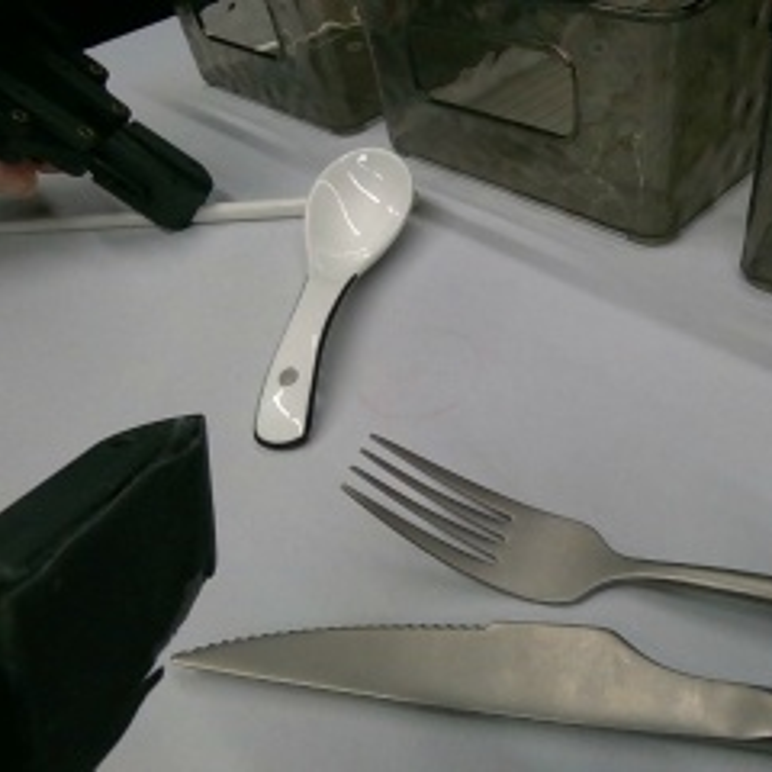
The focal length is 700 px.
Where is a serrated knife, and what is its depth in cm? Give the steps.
Pixel: (561, 673)
Opposite edges: (607, 728), (619, 639)
Span in pixels = √((619 − 607)² + (728 − 639)²) = 90 px
Real span ≈ 1.7 cm
Depth = focal length × real span ÷ span in pixels = 700 × 1.7 ÷ 90 = 13.2 cm
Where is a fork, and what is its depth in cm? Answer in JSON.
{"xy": [522, 548], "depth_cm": 16.5}
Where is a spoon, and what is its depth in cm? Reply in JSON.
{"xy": [361, 194], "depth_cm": 26.6}
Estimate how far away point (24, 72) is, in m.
0.276
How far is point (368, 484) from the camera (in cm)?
18.8
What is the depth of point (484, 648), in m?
0.149
